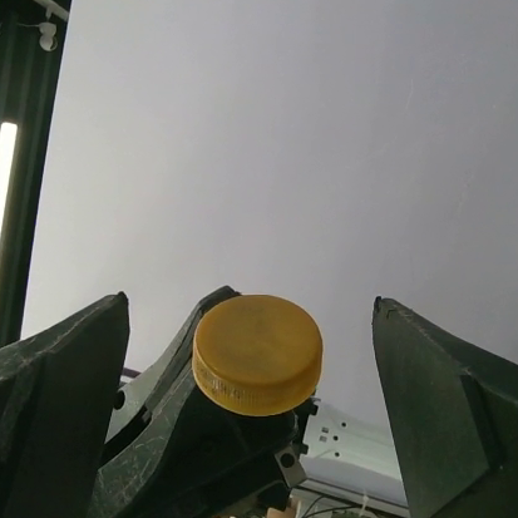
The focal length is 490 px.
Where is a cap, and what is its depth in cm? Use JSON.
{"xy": [256, 344], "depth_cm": 14.1}
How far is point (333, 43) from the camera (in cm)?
82.1
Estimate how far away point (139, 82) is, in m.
0.89
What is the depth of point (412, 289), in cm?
84.0
